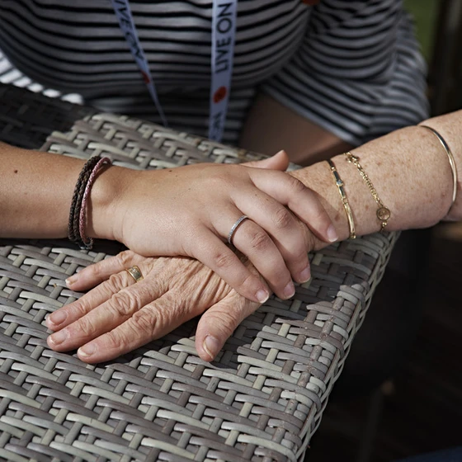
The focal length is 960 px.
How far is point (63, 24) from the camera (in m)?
0.724
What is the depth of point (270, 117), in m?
0.842
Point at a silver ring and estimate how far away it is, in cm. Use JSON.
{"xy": [235, 228], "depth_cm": 62.5}
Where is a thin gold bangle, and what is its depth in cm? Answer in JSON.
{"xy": [450, 162], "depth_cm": 66.9}
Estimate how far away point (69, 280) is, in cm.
62.0
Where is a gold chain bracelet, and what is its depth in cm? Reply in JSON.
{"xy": [382, 208], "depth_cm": 66.5}
